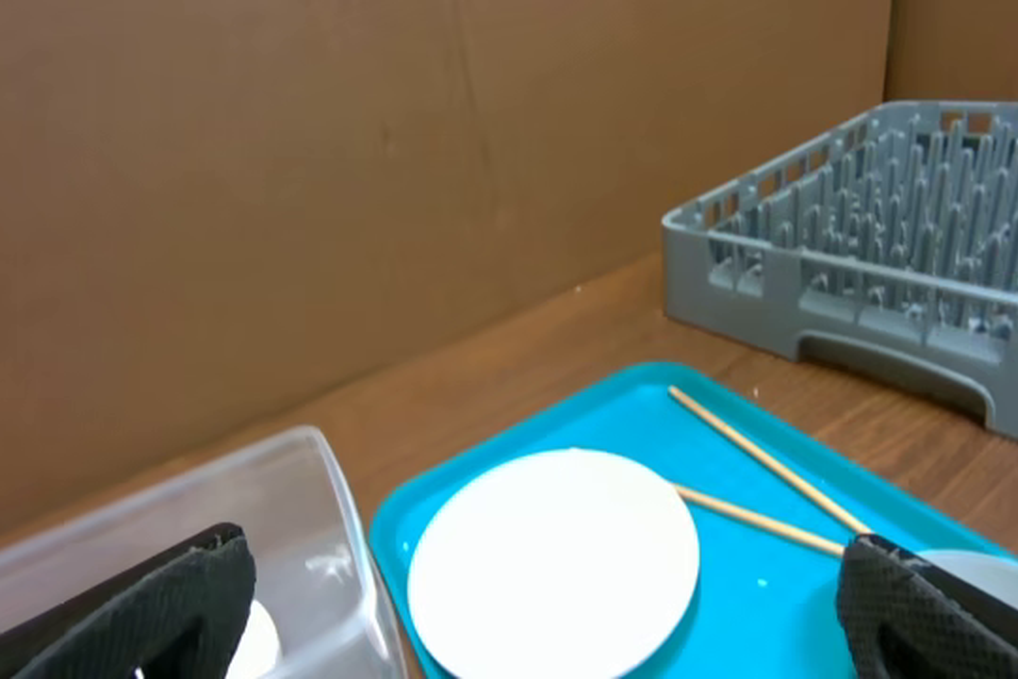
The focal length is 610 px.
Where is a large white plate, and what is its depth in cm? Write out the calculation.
Location: (553, 572)
Opposite edges: (411, 563), (698, 563)
Size in the image = 698 - 411 = 287 px
Physical size ≈ 18.5 cm
Distance = focal length * physical size / size in the image = 610 * 18.5 / 287 = 39.3 cm
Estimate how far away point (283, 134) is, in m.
0.550
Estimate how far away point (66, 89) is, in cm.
46.7
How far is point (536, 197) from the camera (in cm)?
69.9
